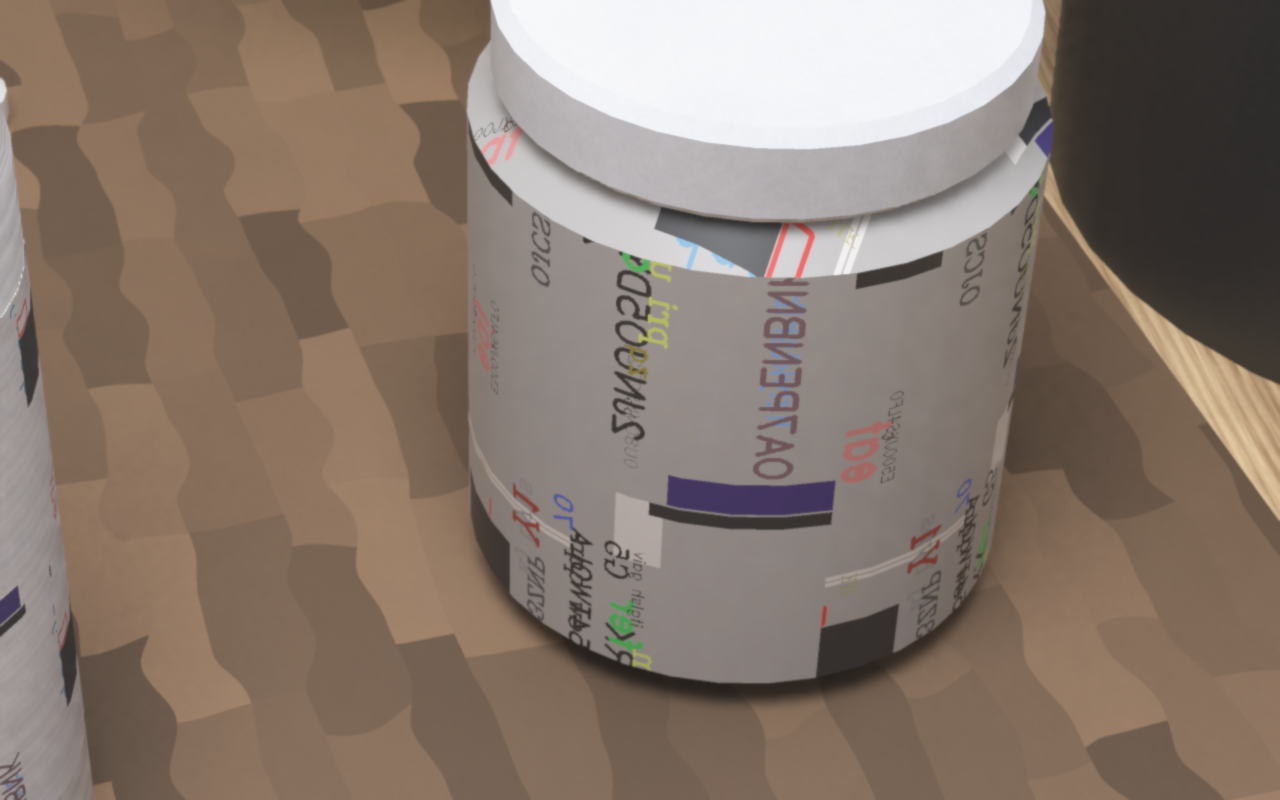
**What is the depth value of the jar at [748, 318] (centimetres)? No need to be exact.**
38

**How far is the point at [725, 720] from me, looking through this camera (centimetres)? No need to be exact.**
42

**Check which of the point at [555, 316] and the point at [455, 340] is farther from the camera.**
point at [455, 340]

**Tell me whether the point at [464, 324] is closer to the camera than the point at [562, 596].**
No.

**How far into the scene is the point at [909, 353], counting from the camera (centimetres)? No need to be exact.**
39

**Find the depth of the point at [781, 354]. Give it in centimetres. No need to be exact.**
38

**What's the as-the-crow-flies distance from the jar at [748, 318] to the point at [725, 720] (centimetres)? No need to be exact.**
7

**How far do you reckon the point at [464, 324] is from the point at [909, 353] (centimetres)? No need to be exact.**
13

